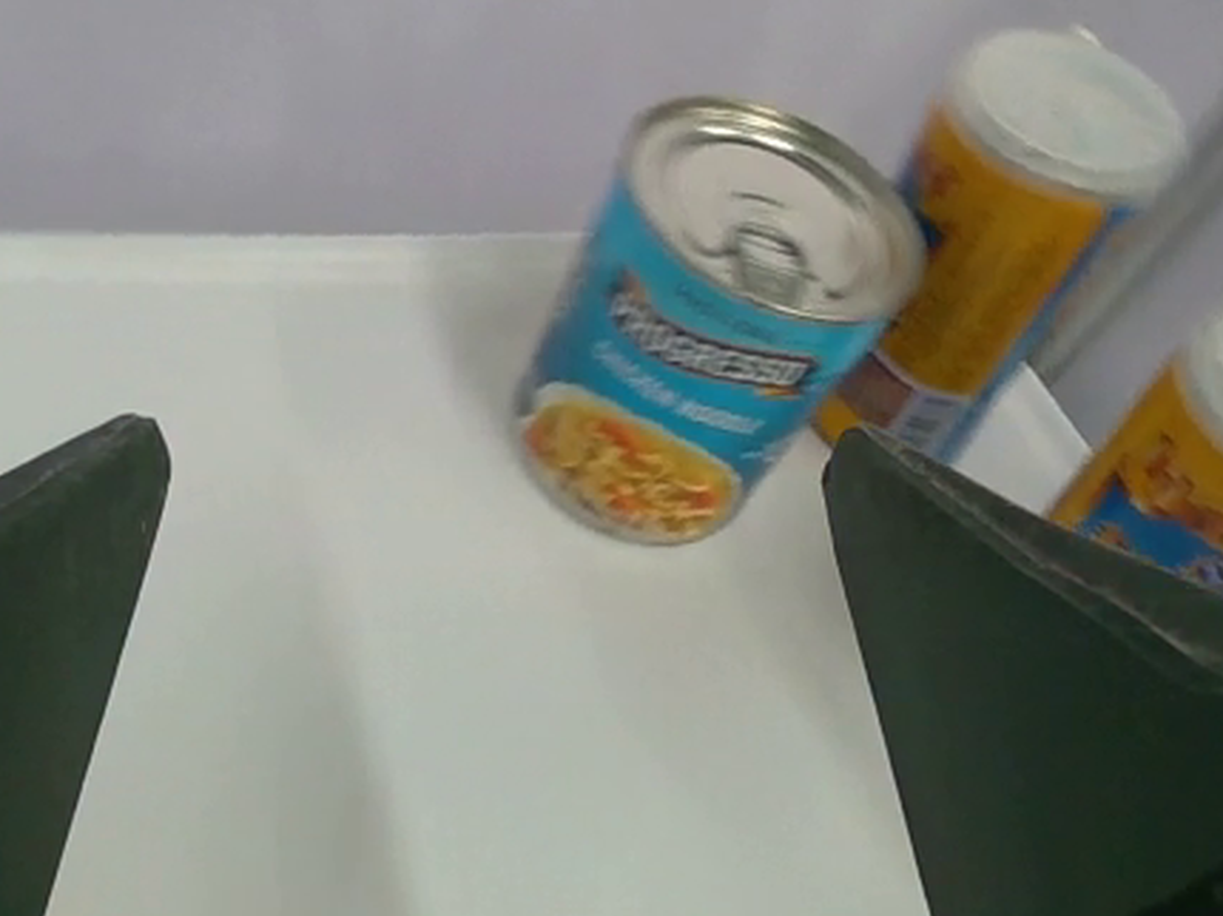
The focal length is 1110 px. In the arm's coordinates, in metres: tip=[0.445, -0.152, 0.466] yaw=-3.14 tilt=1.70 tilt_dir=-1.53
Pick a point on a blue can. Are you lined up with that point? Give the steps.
Blue can: pixel (718, 322)
Spot straight below the gripper: (311, 866)
Offset right in the image ~ 0.073 m
Offset up in the image ~ 0.102 m
Image right, in the arm's axes = (cos(yaw), sin(yaw)) = (cos(-3.14), sin(-3.14)) = (-1.000, -0.002)
Image up, in the arm's axes = (-sin(yaw), cos(yaw)) = (0.002, -1.000)
Move = offset right * image right + offset up * image up = 0.073 * (-1.000, -0.002) + 0.102 * (0.002, -1.000) = (-0.073, -0.102) m
Goal = tip + move = (0.445, -0.152) + (-0.073, -0.102) = (0.372, -0.254) m
Length of the move = sqrt((-0.073)**2 + (-0.102)**2) = 0.125 m
Lined up (within 0.02 m)? 0.125 >= 0.02, so no
